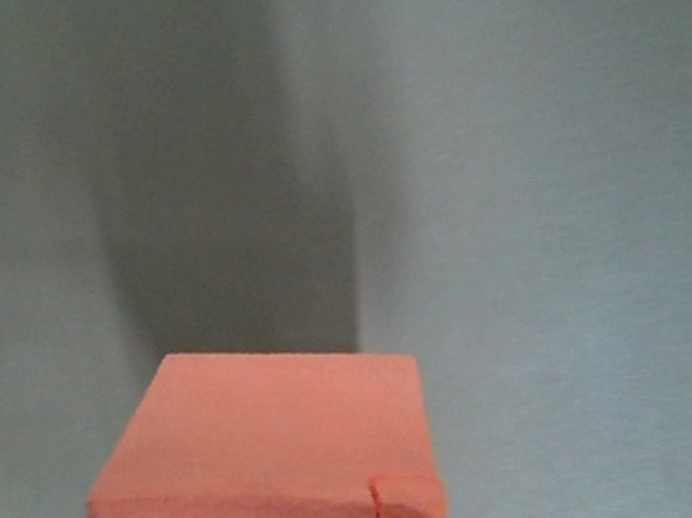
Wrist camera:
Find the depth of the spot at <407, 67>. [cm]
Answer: The distance from the camera to the spot at <407, 67> is 22.0 centimetres.
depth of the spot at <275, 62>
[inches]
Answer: The camera sees the spot at <275, 62> at a depth of 8.8 inches.
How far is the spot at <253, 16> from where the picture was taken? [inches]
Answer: From the viewpoint of this photo, the spot at <253, 16> is 8.7 inches away.
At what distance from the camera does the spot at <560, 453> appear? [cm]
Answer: The z-distance from the camera to the spot at <560, 453> is 23.6 centimetres.
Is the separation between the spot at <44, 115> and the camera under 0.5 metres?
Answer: yep
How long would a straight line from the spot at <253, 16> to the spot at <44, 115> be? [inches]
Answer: The segment joining the spot at <253, 16> and the spot at <44, 115> has a length of 2.8 inches.
